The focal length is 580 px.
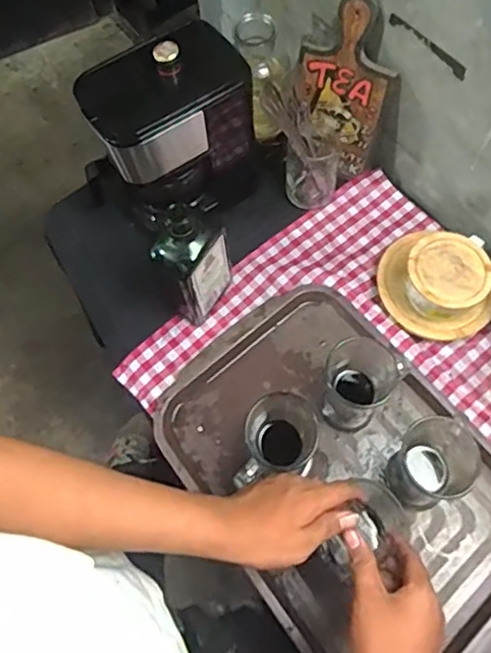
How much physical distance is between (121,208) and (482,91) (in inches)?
20.93

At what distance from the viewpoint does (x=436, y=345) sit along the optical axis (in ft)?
2.61

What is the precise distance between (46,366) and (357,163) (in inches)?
41.77

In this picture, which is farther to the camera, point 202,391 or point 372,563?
point 202,391

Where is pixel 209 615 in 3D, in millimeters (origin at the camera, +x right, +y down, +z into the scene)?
(-72, 571, 1349)

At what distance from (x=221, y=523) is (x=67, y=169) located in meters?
1.65

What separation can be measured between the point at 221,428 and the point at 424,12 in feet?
1.86

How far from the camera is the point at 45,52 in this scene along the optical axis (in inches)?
77.46

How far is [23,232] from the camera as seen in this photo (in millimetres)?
1669

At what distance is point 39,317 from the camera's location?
161.6 cm

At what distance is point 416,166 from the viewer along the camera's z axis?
2.776ft

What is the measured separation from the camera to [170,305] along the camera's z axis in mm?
911

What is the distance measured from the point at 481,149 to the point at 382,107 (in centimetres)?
15.5

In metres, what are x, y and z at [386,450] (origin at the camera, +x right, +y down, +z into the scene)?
(0.175, 0.145, 0.769)

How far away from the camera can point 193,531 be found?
522 mm

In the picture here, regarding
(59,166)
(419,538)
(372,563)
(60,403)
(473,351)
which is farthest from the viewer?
(59,166)

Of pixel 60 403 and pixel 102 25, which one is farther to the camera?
pixel 102 25

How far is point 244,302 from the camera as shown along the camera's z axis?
0.83 meters

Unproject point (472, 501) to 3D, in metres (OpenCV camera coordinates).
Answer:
(0.266, 0.194, 0.734)

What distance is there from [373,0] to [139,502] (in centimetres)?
62.0

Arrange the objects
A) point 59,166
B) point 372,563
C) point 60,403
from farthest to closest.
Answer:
point 59,166, point 60,403, point 372,563

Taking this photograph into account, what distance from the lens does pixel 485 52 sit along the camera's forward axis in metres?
0.59

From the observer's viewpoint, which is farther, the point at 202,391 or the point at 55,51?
the point at 55,51
